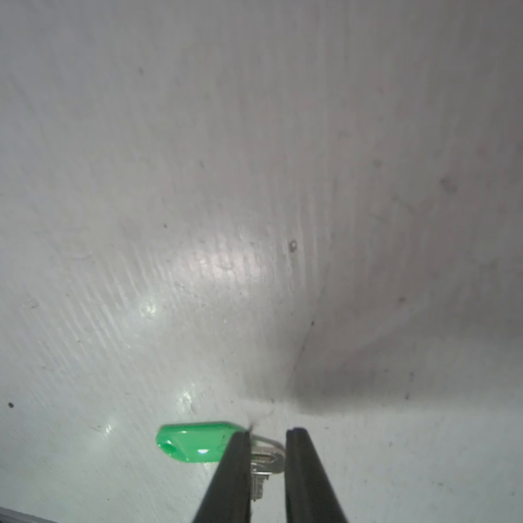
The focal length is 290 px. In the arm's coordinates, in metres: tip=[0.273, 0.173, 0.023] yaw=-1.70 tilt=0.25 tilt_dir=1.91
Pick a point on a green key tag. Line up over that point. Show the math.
Green key tag: pixel (192, 443)
Where the gripper would land: (261, 409)
Offset right in the image ≈ -0.029 m
Offset up in the image ≈ -0.027 m
Image right, in the arm's axes = (cos(yaw), sin(yaw)) = (cos(-1.70), sin(-1.70)) = (-0.129, -0.992)
Image up, in the arm's axes = (-sin(yaw), cos(yaw)) = (0.992, -0.129)
Move = offset right × image right + offset up × image up = -0.029 × (-0.129, -0.992) + (-0.027) × (0.992, -0.129) = (-0.023, 0.032) m
New position = tip + move = (0.273, 0.173) + (-0.023, 0.032) = (0.250, 0.205) m
Length of the move = √((-0.023)² + 0.032²) = 0.039 m
Already lined up (within 0.02 m)? 0.039 ≥ 0.02, so no
